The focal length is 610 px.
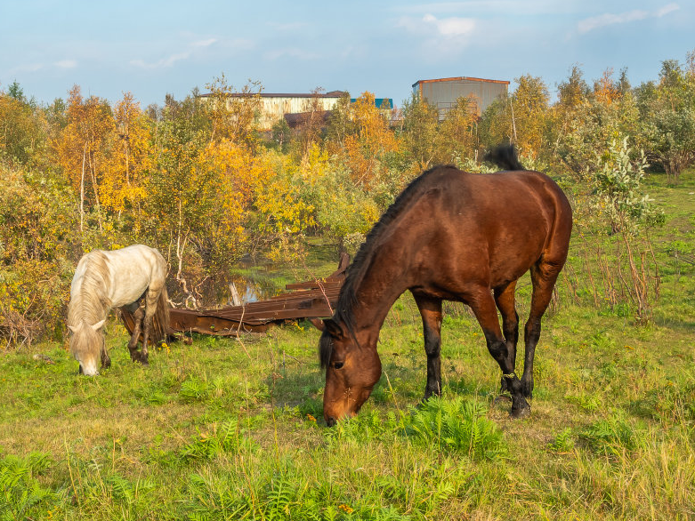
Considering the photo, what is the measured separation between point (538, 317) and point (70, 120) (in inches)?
2080

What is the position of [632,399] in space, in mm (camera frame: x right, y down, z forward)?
(2988, 1476, 6769)

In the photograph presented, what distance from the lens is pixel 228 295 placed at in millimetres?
22831

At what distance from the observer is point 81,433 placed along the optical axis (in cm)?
621

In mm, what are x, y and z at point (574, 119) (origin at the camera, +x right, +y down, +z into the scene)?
(14793, -9273, 41946)

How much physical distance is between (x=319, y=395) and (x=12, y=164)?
3636cm

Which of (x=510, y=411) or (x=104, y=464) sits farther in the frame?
(x=510, y=411)

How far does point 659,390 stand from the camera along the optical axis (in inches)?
270

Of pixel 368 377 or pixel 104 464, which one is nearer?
pixel 104 464

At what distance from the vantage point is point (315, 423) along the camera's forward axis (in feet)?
19.8

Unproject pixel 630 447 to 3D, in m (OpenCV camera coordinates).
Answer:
(2.23, 1.49, 5.09)

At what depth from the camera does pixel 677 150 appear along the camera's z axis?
121 feet

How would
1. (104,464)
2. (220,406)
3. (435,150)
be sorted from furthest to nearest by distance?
(435,150) → (220,406) → (104,464)

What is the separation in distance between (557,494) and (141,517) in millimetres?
2754

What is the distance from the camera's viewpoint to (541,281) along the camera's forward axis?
24.7 ft

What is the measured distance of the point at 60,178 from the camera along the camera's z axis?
72.6ft

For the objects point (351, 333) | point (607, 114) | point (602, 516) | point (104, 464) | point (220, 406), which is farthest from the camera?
point (607, 114)

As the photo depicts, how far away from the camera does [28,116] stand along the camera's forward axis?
57.8 meters

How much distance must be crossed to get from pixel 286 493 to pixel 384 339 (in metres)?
7.56

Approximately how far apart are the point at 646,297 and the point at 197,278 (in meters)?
14.1

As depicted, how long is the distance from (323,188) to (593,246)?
49.3 feet

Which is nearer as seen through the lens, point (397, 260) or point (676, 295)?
point (397, 260)

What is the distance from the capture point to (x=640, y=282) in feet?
41.3
